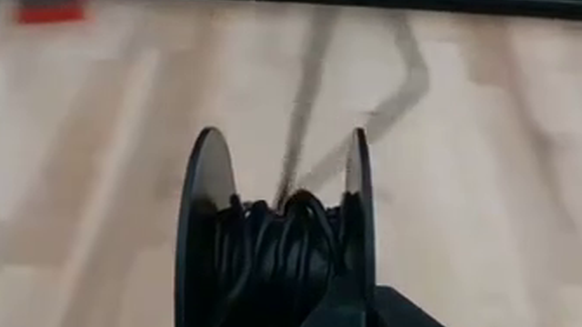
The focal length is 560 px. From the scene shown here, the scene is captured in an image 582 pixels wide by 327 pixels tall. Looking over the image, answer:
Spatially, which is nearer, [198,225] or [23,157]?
[198,225]

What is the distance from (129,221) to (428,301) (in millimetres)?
214

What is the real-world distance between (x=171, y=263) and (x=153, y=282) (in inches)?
0.70

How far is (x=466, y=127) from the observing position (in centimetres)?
47.9

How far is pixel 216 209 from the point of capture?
13.2cm

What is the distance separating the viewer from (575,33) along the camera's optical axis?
0.59m

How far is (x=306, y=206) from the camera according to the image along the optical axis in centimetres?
12.9

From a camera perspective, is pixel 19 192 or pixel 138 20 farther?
pixel 138 20

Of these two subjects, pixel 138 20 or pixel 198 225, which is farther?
pixel 138 20

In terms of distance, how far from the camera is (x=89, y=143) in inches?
17.86

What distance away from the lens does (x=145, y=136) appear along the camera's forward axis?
18.13 inches

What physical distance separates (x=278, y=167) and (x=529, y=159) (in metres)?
0.21

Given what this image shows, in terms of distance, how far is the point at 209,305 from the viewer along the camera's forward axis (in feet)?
0.39

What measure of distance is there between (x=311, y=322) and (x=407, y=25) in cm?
54.3

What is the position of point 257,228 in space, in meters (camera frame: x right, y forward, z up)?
(-0.007, 0.127, -0.015)

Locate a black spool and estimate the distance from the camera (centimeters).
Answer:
(273, 277), 11.9 centimeters

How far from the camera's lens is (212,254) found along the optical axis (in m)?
0.13

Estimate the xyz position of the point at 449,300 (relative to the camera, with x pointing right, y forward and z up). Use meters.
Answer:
(0.104, 0.362, -0.090)
